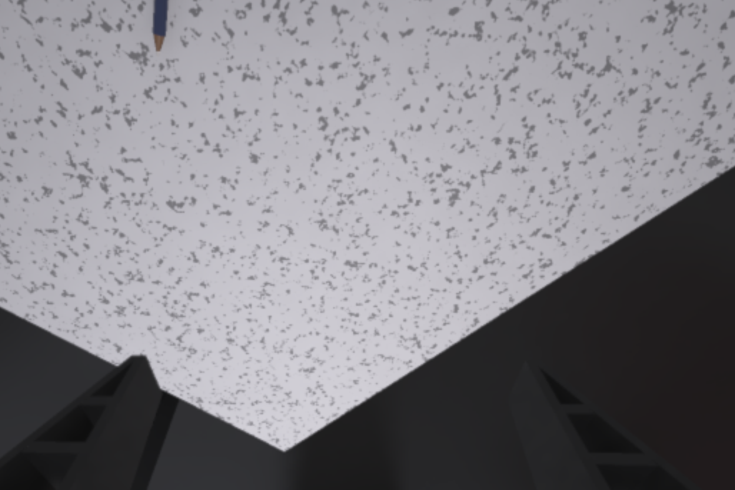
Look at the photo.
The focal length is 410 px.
how much to nudge the hand left or right for pixel (57, 182)
A. left: 237 mm
B. right: 237 mm
A

left or right for pixel (591, 25)
A. right
B. left
A

What is the projected distance from the fingertips to pixel (57, 182) along the approach direction?
A. 252 mm
B. 115 mm
A

